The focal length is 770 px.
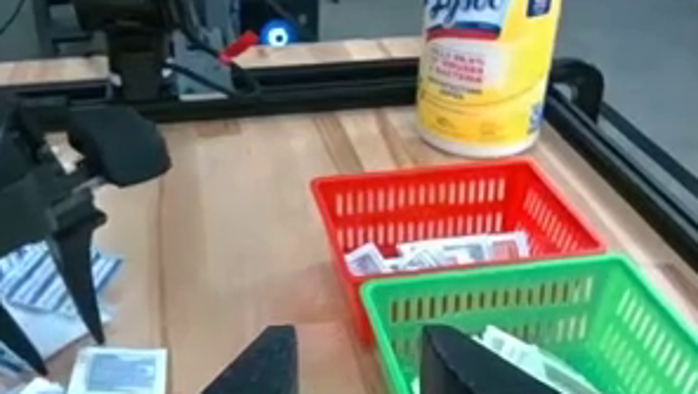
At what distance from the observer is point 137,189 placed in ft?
1.958

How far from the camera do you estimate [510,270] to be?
1.374ft

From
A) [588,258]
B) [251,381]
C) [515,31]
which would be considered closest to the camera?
[251,381]

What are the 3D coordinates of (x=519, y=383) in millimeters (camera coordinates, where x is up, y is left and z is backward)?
(-21, -20, -88)

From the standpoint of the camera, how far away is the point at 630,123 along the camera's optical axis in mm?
2796

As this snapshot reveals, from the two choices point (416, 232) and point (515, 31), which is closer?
point (416, 232)

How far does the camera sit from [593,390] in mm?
416

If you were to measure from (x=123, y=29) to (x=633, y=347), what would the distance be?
0.487 metres

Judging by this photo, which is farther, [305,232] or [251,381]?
[305,232]

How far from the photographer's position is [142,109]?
70.1cm

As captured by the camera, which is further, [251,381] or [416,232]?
[416,232]

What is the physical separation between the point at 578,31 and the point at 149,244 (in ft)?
11.230

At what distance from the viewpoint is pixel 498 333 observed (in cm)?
42.0

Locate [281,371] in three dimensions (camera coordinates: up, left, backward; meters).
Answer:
(-0.021, 0.008, -0.090)

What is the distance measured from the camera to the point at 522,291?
428 mm

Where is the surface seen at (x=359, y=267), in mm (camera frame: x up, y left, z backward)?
(-46, -6, -498)

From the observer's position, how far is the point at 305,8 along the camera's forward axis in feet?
7.749

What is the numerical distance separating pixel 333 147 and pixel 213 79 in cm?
14.8

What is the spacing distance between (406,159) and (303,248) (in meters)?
0.160

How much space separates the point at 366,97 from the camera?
743mm

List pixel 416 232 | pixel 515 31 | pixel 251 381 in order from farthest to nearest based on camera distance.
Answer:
pixel 515 31
pixel 416 232
pixel 251 381

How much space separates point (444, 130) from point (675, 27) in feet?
11.324

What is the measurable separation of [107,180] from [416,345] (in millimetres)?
188
